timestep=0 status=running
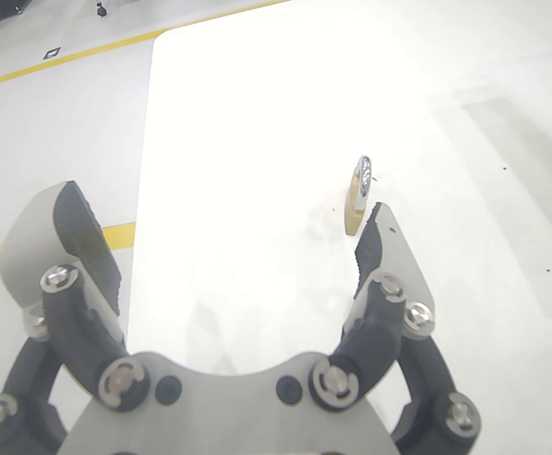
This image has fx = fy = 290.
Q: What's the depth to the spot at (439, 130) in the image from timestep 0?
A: 29 cm
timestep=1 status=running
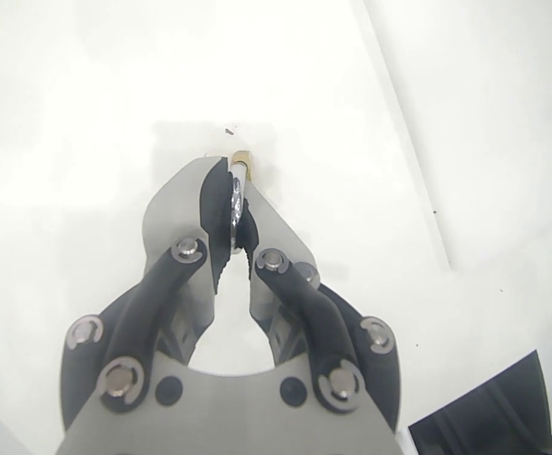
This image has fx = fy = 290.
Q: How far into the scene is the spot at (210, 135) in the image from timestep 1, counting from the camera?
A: 15 cm
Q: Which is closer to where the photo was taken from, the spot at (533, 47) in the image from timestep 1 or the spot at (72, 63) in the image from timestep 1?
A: The spot at (72, 63) in the image from timestep 1
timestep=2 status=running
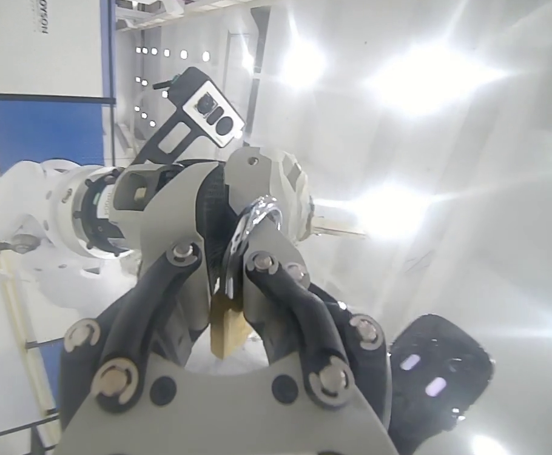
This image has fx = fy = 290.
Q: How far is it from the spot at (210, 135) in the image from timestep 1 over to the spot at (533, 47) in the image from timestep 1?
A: 20 cm
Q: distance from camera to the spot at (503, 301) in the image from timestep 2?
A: 440 cm
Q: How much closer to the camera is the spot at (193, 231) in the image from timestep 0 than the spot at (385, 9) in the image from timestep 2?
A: 498 cm
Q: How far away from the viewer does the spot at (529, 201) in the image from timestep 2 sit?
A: 418 cm
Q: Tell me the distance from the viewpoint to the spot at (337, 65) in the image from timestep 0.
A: 34 cm
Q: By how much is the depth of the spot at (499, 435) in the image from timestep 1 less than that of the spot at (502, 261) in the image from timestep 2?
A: 374 cm
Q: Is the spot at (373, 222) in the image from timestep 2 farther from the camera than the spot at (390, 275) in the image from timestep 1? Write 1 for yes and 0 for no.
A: 1
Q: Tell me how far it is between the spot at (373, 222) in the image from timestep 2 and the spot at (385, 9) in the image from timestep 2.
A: 411 cm
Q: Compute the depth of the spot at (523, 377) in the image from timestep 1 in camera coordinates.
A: 71 cm
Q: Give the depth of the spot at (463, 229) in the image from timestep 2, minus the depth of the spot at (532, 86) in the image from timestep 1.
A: 472 cm
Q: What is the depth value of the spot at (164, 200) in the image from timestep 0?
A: 27 cm
